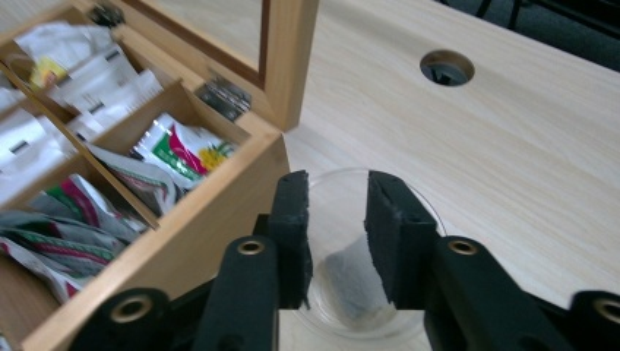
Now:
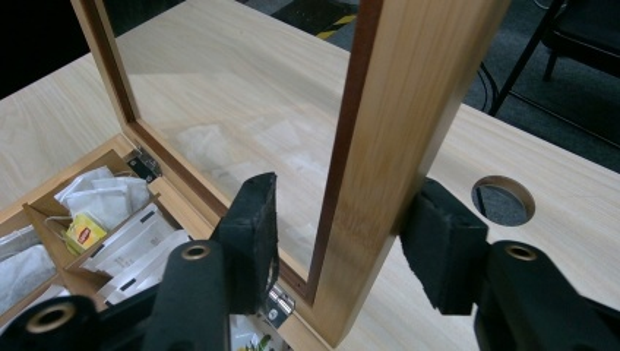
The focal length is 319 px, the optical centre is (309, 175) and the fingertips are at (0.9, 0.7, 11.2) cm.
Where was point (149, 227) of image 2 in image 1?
[115, 68]
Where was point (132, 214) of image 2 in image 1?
[97, 54]
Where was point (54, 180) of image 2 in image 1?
[12, 29]
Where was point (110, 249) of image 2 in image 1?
[77, 83]
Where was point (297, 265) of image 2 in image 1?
[248, 60]
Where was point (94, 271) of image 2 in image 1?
[62, 105]
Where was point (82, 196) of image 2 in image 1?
[44, 42]
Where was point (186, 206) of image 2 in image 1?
[152, 47]
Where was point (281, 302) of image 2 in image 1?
[239, 104]
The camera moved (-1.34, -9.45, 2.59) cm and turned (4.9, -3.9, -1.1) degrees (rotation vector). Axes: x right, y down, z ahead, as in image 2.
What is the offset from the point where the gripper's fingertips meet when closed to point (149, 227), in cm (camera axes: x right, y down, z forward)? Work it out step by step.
Same point in image 1: (115, 68)
Lens distortion: small
With the camera's turn undone = (115, 68) rotated by (-4.9, 3.9, 1.1) degrees = (150, 98)
Shift in y = 98 - 227 = -129 px
Pixels from centre = 98 - 175 = -77 px
Depth = (focal length · move down - pixels from centre · move ahead) / shift = (319 · (-9.45) - (-77) · 2.59) / (-129) = (-3014.55 - (-199.43)) / (-129) = -2815.12 / (-129) = 21.8 cm
Right of the camera = (x - centre x) · depth / focal length = (149 - 309) · 21.8 / 319 = -10.9 cm
Down from the camera = (y - centre y) · depth / focal length = (227 - 175) · 21.8 / 319 = 3.6 cm
From the fingertips = (right, down, depth) - fingertips = (-10.9, 3.6, 21.8) - (0.9, 0.7, 11.2) = (-11.8, 2.9, 10.6) cm
Between the fingers? no
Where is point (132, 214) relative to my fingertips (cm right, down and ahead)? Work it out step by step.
Same point in image 1: (97, 54)
Lens distortion: small
With the camera's turn undone = (97, 54) rotated by (-4.9, 3.9, 1.1) degrees = (134, 85)
Shift in y = 85 - 214 = -129 px
Pixels from centre = 85 - 175 = -90 px
Depth = (focal length · move down - pixels from centre · move ahead) / shift = (319 · (-9.45) - (-90) · 2.59) / (-129) = (-3014.55 - (-233.1)) / (-129) = -2781.45 / (-129) = 21.6 cm
Right of the camera = (x - centre x) · depth / focal length = (132 - 309) · 21.6 / 319 = -12.0 cm
Down from the camera = (y - centre y) · depth / focal length = (214 - 175) · 21.6 / 319 = 2.6 cm
From the fingertips = (right, down, depth) - fingertips = (-12.0, 2.6, 21.6) - (0.9, 0.7, 11.2) = (-12.9, 1.9, 10.4) cm
Between the fingers? no
